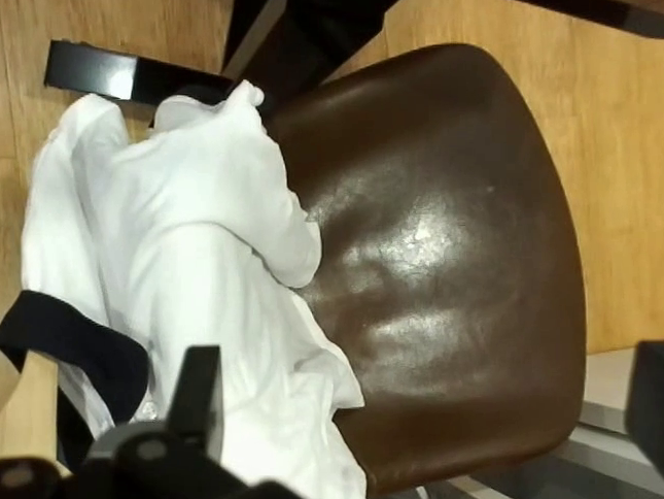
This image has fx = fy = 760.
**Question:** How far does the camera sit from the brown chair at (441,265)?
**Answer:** 38.7 inches

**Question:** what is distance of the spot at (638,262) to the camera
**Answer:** 64.6 inches

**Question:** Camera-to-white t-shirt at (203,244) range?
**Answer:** 19.5 inches

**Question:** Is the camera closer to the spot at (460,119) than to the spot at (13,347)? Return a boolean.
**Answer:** false

